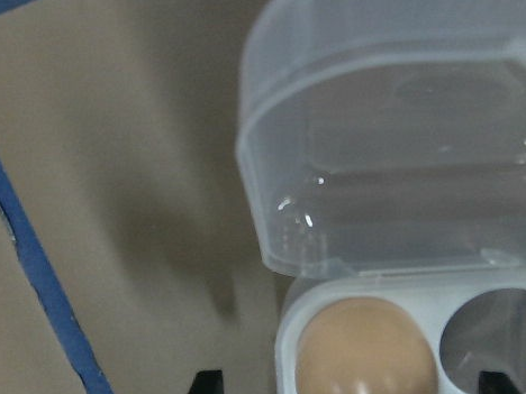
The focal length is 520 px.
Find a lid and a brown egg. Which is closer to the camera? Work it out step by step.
Lid: pixel (447, 109), depth: about 18.2 cm
Brown egg: pixel (365, 362), depth: about 13.7 cm
Depths: 13.7 < 18.2
Answer: brown egg
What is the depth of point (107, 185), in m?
0.187
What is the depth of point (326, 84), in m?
0.180
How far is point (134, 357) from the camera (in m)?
0.201
